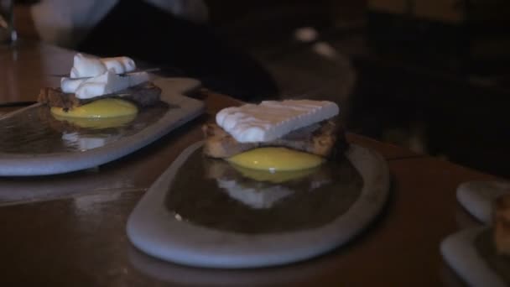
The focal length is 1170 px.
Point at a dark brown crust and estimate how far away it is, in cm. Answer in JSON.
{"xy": [294, 140], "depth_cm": 93.8}
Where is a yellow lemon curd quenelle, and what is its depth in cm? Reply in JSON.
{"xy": [276, 159], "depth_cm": 92.9}
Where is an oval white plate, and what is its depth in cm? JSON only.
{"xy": [250, 246], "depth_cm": 79.9}
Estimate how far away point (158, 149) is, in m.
1.039
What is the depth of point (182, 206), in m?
0.867
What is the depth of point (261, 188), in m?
0.896
